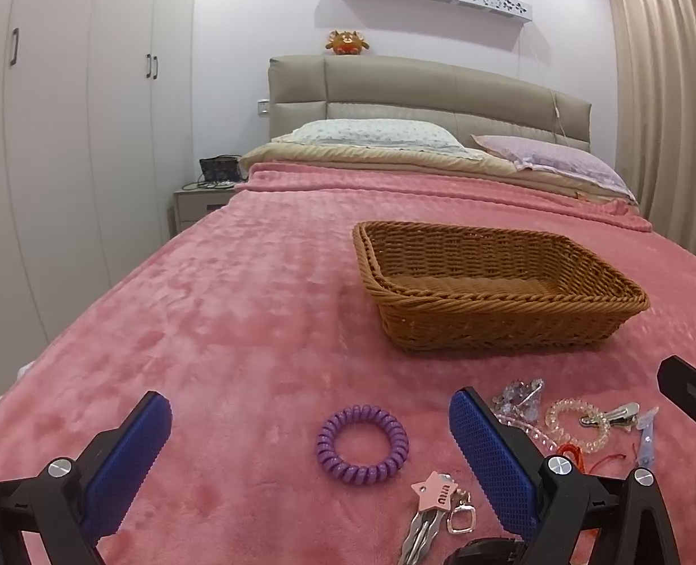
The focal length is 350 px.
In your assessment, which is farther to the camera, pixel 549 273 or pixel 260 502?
pixel 549 273

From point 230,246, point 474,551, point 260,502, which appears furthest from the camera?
point 230,246

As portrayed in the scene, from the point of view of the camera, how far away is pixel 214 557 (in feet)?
0.354

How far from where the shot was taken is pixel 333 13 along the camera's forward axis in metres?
1.543

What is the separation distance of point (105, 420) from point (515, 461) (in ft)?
0.728

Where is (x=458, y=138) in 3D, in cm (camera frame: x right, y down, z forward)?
(56.3, -71.7, 158.5)

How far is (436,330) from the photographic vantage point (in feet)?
0.811

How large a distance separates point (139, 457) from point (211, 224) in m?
0.574

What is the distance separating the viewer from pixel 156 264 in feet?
1.350

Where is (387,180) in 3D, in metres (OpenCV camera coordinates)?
(0.131, -0.325, 1.075)

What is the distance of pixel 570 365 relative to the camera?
0.825 feet

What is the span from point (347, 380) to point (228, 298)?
0.164m

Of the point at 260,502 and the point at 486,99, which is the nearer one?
the point at 260,502

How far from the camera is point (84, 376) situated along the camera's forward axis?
0.659ft

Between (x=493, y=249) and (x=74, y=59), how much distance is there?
53.41 inches

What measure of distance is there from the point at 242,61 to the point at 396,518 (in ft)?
7.011

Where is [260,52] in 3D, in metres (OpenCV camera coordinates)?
(-0.462, -1.323, 1.628)

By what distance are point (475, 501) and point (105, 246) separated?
1415 millimetres

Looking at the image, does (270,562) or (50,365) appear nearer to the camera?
(270,562)

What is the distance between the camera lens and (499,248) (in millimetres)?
394

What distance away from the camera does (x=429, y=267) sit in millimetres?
393

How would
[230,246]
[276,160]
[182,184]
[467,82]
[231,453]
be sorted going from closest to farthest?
1. [231,453]
2. [230,246]
3. [276,160]
4. [467,82]
5. [182,184]

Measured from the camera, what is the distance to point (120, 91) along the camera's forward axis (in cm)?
104.7
